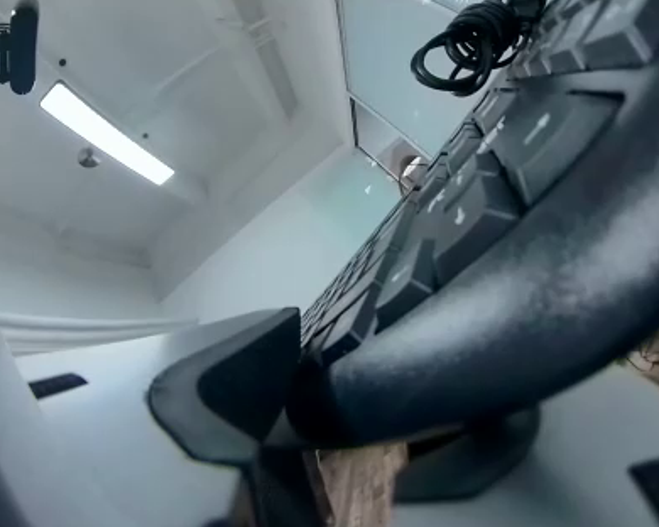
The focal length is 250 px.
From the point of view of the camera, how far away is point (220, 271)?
2.78m

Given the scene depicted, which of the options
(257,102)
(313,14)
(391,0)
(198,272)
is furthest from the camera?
(198,272)

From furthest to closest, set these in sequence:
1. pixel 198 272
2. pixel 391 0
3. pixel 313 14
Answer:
pixel 198 272
pixel 313 14
pixel 391 0

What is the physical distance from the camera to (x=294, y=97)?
2.71 metres

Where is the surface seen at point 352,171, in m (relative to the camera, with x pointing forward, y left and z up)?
(2.555, -0.239, 0.958)

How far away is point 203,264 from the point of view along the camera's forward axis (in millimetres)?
2843

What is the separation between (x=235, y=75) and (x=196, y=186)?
1376mm

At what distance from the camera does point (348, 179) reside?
2.55 m

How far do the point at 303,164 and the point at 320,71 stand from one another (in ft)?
3.61

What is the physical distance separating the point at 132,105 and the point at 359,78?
1.90 m

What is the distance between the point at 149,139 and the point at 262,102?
49.25 inches

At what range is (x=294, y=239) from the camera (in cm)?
261.9

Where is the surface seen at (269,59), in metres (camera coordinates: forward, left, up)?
(2.021, 0.655, 2.012)

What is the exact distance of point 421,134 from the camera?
149.2cm

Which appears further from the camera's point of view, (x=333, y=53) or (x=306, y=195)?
(x=306, y=195)

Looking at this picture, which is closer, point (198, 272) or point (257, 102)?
point (257, 102)

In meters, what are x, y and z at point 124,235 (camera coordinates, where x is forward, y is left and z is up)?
(2.639, 2.438, 0.191)

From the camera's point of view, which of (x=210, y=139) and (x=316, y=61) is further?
(x=210, y=139)

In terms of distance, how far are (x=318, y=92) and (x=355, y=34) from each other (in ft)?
3.47

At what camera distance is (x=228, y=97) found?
212.2cm

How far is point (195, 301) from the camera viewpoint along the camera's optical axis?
282.7 cm

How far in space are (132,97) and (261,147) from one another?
5.204ft

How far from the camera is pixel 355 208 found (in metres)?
2.51
